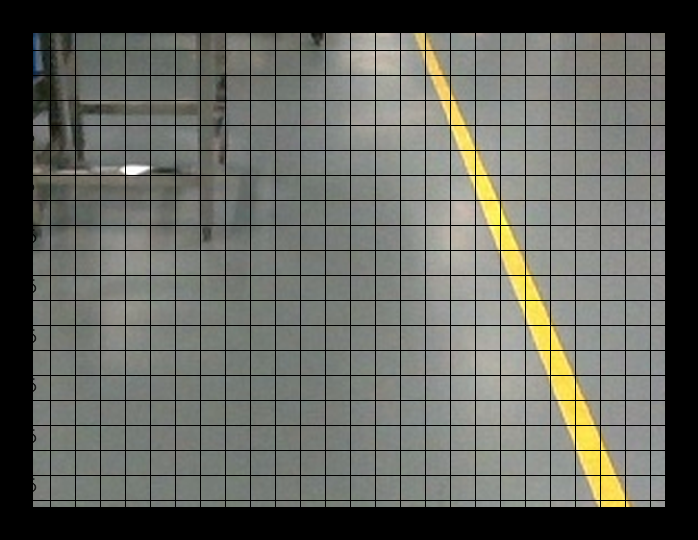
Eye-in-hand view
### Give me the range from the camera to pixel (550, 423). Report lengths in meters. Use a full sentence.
Measured from the camera, pixel (550, 423) is 1.77 metres away.

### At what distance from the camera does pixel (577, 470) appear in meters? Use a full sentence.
Pixel (577, 470) has a depth from the camera of 1.65 metres.

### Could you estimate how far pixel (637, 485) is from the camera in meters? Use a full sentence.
Along the camera's viewing axis, pixel (637, 485) is 1.63 metres out.

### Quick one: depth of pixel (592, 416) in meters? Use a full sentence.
From the lens, pixel (592, 416) is about 1.80 metres away.

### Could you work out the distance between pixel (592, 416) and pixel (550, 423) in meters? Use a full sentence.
Measured in 3D, the distance from pixel (592, 416) to pixel (550, 423) is 0.09 metres.

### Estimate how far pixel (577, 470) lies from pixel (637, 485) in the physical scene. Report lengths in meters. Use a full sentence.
A string stretched from pixel (637, 485) to pixel (577, 470) would measure 0.10 metres.

